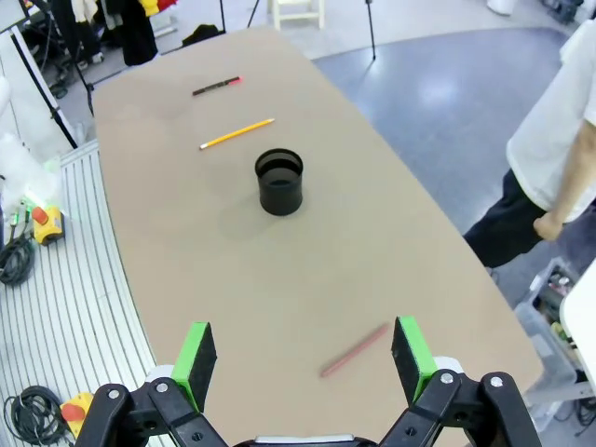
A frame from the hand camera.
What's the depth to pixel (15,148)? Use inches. 24.7 in, roughly.
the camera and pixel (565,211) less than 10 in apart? Nope
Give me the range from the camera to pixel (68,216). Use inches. I'd estimate 30.9 in.
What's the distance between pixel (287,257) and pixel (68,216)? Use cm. roughly 65.0 cm
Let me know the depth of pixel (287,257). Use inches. The camera is 23.4 in from pixel (287,257).
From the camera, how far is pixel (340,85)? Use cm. 222.2 cm.
